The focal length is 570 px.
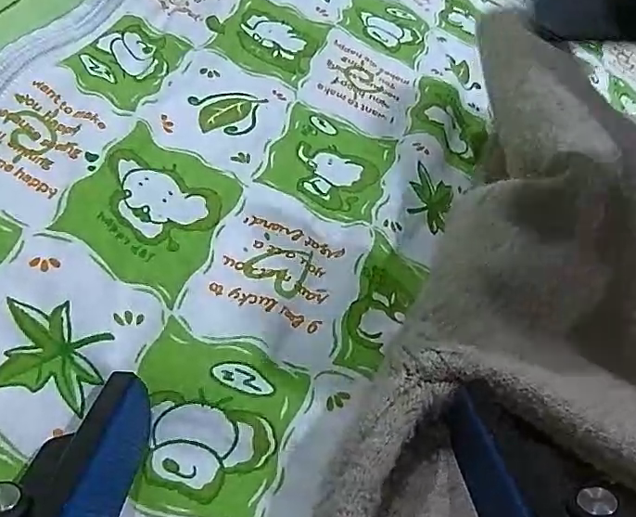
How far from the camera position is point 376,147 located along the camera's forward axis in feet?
0.693

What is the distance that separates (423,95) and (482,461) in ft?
0.604

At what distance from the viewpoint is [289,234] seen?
17.0 cm

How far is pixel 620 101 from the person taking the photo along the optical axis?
35.7 cm

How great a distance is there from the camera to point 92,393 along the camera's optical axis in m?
0.117

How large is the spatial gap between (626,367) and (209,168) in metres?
0.138

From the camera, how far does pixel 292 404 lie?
0.454 ft

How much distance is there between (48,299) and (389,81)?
0.568 ft

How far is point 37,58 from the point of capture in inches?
6.47

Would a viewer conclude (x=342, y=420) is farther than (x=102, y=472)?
Yes

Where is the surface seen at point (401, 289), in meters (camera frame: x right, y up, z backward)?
(0.026, -0.010, -0.177)

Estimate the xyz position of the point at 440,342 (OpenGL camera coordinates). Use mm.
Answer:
(31, -21, -141)

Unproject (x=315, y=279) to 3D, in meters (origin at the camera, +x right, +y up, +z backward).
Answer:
(-0.001, -0.006, -0.164)

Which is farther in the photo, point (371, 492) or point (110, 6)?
point (110, 6)

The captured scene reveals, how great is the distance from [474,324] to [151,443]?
8.4 cm

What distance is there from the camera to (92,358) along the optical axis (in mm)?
121

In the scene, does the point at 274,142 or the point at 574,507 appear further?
the point at 274,142

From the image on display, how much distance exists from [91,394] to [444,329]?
0.087 meters

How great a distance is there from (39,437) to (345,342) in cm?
8.5

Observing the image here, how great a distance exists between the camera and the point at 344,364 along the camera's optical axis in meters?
0.153

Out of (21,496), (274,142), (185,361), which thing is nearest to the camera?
(21,496)

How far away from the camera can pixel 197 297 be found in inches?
5.67

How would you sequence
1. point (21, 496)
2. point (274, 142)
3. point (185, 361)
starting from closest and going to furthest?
point (21, 496) < point (185, 361) < point (274, 142)
